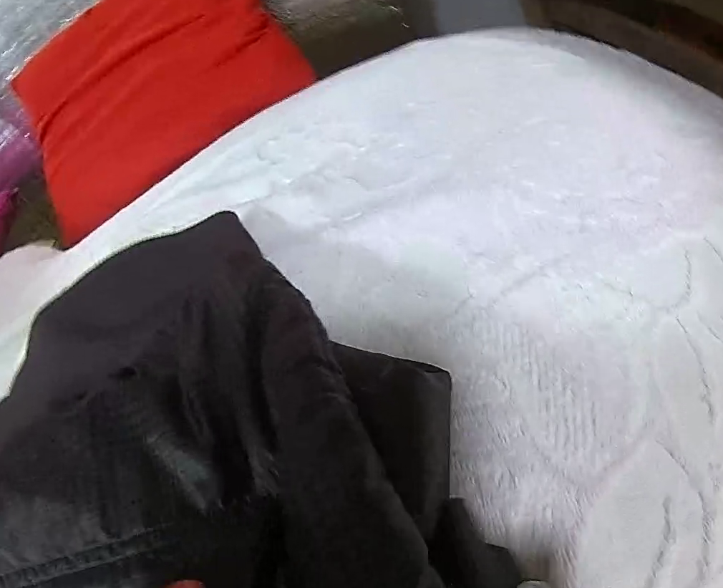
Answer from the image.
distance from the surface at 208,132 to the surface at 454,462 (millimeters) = 472
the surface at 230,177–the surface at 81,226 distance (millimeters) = 313
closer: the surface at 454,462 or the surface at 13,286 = surface at 454,462
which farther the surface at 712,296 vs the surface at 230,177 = surface at 230,177
